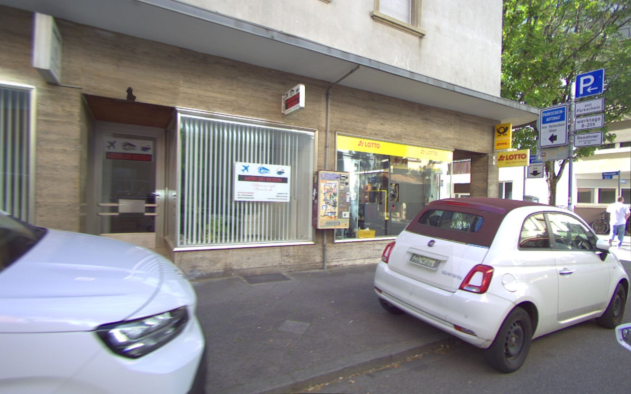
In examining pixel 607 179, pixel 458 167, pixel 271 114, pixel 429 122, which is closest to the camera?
pixel 271 114

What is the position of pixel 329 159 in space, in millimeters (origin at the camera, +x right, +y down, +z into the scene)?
(232, -759, 6308)

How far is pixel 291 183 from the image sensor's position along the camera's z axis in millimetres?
6944

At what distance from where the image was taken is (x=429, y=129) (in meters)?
7.70

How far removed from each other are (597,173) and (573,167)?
4.31 ft

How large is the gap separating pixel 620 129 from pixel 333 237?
17.9 m

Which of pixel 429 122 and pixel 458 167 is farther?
pixel 458 167

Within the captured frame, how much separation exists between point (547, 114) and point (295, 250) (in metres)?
5.52

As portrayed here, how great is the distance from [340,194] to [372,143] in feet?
5.02

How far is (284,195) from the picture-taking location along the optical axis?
5894 millimetres

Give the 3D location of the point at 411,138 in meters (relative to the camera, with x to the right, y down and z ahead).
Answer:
(2.16, -1.36, 7.45)

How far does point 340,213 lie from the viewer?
238 inches

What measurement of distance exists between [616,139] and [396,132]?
1589cm

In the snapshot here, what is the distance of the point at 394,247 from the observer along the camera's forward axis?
366 cm

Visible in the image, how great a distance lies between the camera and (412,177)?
816cm

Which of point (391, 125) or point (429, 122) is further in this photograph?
point (429, 122)

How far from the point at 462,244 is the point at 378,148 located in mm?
4098

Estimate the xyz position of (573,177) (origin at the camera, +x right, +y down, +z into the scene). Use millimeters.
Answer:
(14096, -1140, 17850)

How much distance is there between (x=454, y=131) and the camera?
26.8 feet

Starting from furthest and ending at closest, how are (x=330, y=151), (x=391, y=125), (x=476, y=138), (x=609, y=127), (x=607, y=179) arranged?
(x=607, y=179) → (x=609, y=127) → (x=476, y=138) → (x=391, y=125) → (x=330, y=151)

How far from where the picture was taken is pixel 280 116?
5.80 metres

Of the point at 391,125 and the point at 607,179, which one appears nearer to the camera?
the point at 391,125

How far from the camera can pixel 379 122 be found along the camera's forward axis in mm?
6961
